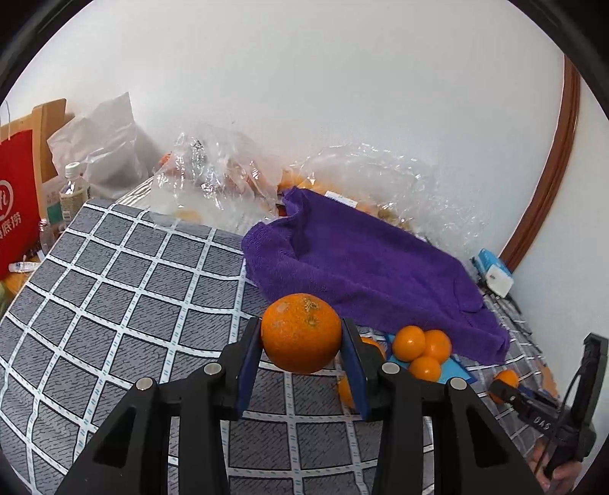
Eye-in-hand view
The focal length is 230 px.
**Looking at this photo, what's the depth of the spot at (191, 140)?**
Approx. 283 mm

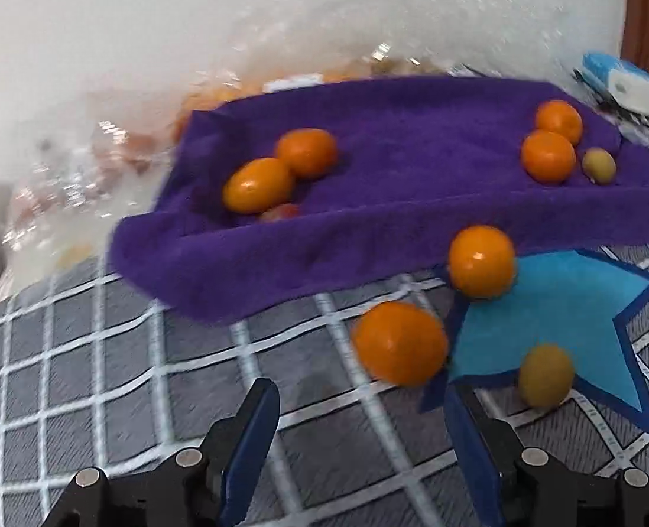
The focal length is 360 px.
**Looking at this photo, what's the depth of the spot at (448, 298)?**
Approx. 164 mm

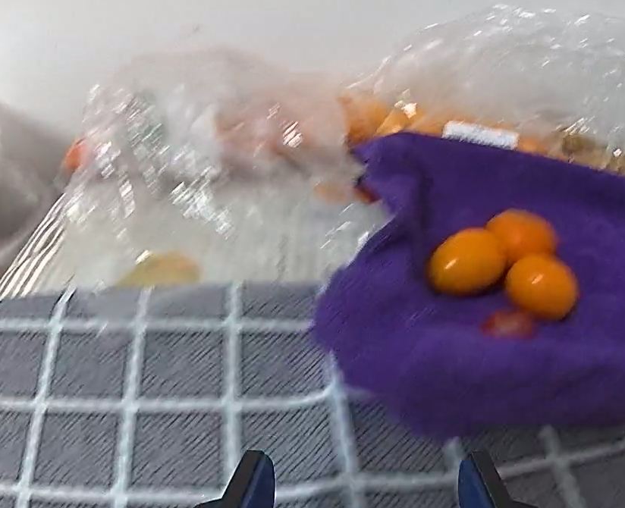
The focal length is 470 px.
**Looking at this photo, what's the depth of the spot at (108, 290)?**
Approx. 212 mm

